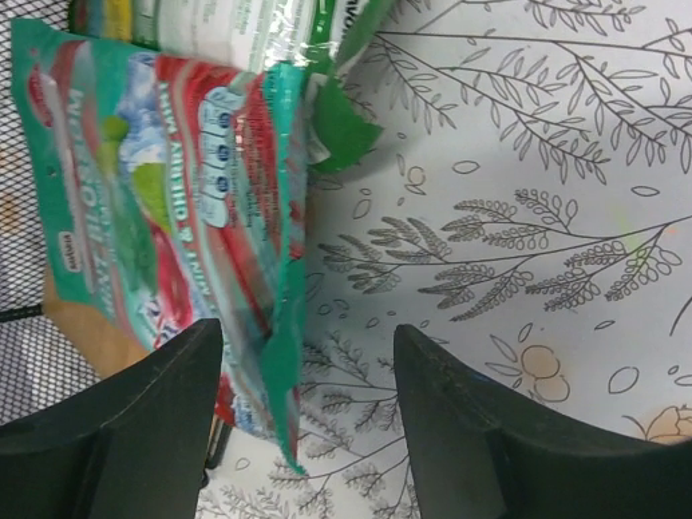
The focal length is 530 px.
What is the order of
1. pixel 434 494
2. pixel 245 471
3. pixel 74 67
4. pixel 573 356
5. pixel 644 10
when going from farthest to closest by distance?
pixel 245 471, pixel 74 67, pixel 573 356, pixel 644 10, pixel 434 494

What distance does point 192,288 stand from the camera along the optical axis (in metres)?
0.168

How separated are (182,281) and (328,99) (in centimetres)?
7.9

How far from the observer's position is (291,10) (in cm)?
14.1

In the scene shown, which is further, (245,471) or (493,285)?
(245,471)

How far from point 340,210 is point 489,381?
10.2 cm

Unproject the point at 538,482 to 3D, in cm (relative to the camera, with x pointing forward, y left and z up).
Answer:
(5.6, -2.0, -2.4)

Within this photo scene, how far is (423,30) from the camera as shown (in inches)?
6.37

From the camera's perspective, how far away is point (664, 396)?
139 millimetres

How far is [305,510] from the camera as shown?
0.221 m

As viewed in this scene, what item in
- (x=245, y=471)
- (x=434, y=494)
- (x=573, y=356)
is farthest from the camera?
(x=245, y=471)

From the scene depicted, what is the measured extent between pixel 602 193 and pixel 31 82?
21.8cm

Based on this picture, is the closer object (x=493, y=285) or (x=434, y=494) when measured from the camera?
(x=434, y=494)

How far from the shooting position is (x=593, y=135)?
0.459 ft

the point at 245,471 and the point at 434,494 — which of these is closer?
the point at 434,494

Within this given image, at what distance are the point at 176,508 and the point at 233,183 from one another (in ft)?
0.260

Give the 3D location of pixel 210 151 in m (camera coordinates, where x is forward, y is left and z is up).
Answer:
(0.139, 0.036, 0.029)

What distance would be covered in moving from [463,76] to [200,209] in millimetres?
86

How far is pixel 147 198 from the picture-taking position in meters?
0.163

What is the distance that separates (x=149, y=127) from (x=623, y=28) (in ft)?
0.440

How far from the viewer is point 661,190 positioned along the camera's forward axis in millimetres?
133

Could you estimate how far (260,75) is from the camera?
5.29 inches

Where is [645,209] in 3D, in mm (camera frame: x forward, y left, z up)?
(135, -75, 12)
